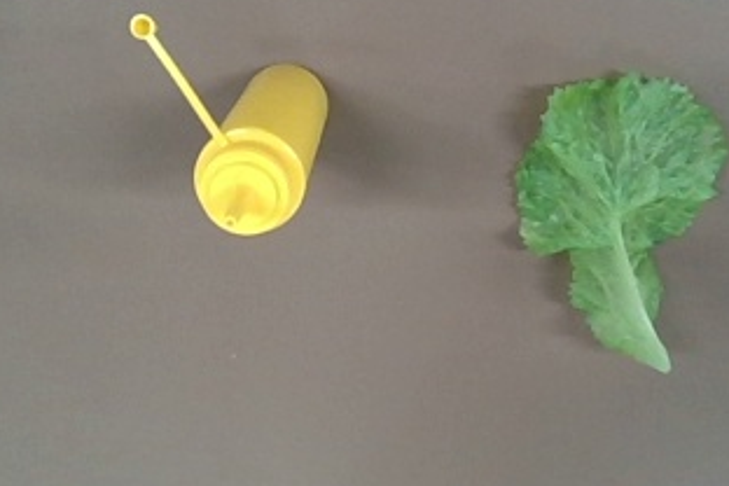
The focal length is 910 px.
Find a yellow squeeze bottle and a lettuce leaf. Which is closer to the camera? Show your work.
Yellow squeeze bottle: pixel (255, 164), depth ≈ 37.2 cm
Lettuce leaf: pixel (618, 171), depth ≈ 50.2 cm
Depths: 37.2 < 50.2
Answer: yellow squeeze bottle
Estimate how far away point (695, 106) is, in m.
0.504
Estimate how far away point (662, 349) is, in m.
0.510
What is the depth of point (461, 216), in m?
0.537
